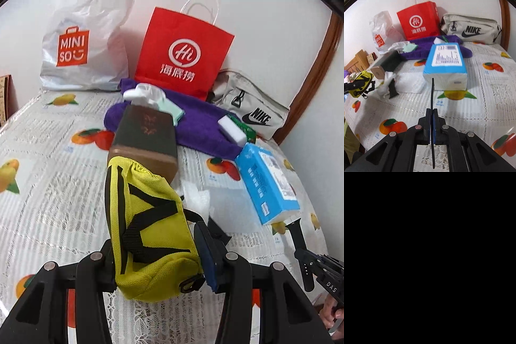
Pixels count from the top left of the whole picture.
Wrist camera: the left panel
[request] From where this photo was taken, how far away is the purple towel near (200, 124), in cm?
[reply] 40.3 cm.
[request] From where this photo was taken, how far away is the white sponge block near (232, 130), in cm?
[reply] 36.3 cm.
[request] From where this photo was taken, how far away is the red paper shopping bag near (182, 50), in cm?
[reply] 34.8 cm.
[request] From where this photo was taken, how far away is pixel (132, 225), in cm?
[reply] 9.4 cm.
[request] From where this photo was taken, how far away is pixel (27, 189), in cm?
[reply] 14.6 cm.
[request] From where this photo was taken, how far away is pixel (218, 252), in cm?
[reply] 7.7 cm.
